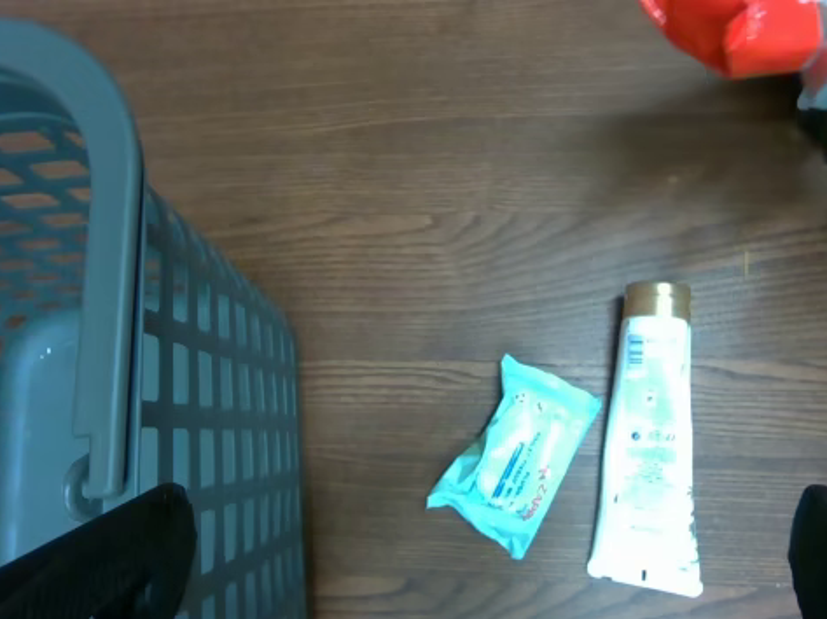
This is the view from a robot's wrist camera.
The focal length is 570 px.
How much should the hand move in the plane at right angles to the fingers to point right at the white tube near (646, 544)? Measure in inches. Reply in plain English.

To center the white tube on the tool axis, the gripper moves 4.4 inches right and 9.3 inches down.

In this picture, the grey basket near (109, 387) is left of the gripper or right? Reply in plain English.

The side of the gripper that the grey basket is on is the left.

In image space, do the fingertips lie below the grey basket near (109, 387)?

Yes.

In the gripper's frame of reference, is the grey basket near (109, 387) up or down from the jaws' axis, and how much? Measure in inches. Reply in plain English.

For the arm to point straight at the grey basket near (109, 387), its up/down shift in the gripper frame is 0.8 inches down.

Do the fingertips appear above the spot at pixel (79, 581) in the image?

Yes.

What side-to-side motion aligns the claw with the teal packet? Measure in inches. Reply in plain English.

To line the gripper up with the teal packet, it needs to move 0.4 inches right.

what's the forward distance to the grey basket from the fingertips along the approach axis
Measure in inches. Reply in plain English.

In the gripper's forward direction, the gap from the tips to the grey basket measures 2.8 inches.

